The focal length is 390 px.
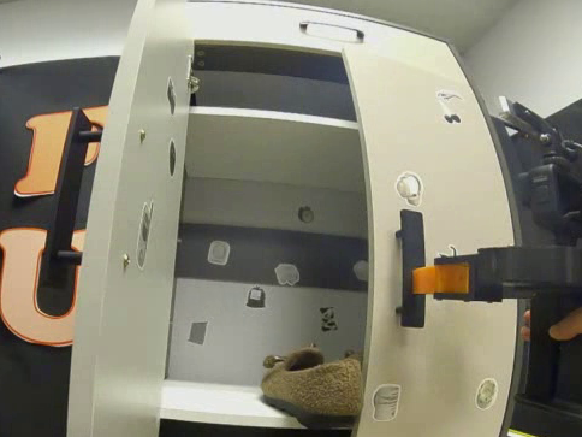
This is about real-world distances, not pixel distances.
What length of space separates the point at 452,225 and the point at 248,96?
509 millimetres

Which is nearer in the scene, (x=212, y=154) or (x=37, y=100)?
(x=212, y=154)

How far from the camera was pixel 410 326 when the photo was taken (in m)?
0.41

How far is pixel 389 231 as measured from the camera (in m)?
0.48

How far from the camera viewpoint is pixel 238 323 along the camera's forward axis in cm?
72.8

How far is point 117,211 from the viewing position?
0.20m

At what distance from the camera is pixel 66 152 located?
0.23 metres

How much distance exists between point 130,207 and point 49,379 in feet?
2.55

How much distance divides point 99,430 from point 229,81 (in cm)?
73.3

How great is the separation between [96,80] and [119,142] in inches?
40.05

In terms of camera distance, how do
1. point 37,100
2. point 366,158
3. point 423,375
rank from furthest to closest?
point 37,100 → point 366,158 → point 423,375

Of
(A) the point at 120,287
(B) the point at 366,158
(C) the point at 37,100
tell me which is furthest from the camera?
(C) the point at 37,100

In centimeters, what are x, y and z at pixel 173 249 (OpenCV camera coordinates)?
(-13.6, 4.0, 43.1)

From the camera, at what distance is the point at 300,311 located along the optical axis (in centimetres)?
76.3

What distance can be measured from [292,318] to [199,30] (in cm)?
65.2

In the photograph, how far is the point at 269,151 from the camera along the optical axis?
707 mm

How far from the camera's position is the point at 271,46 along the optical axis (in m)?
0.65

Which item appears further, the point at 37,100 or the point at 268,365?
the point at 37,100

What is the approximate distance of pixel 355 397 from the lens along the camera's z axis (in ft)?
1.25

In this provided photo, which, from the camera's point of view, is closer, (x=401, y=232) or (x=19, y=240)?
(x=401, y=232)

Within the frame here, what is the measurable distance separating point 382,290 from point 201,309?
0.41 meters

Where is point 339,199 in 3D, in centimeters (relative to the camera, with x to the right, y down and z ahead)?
(10.9, -5.1, 85.5)

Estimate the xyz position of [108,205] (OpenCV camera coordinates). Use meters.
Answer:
(-0.099, -0.011, 0.196)
